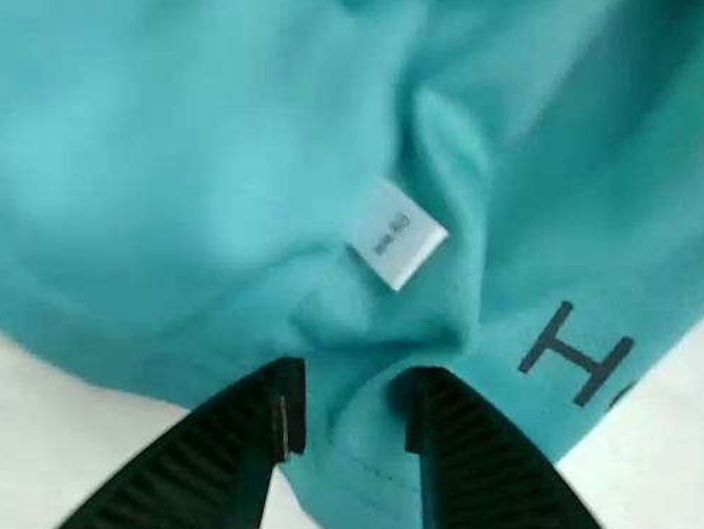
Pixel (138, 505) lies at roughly 88 mm from the camera.
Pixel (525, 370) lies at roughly 136 mm from the camera.
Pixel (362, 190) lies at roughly 129 mm from the camera.
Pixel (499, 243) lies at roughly 130 mm from the camera.
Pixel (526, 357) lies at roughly 135 mm from the camera.
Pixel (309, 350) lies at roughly 137 mm from the camera.
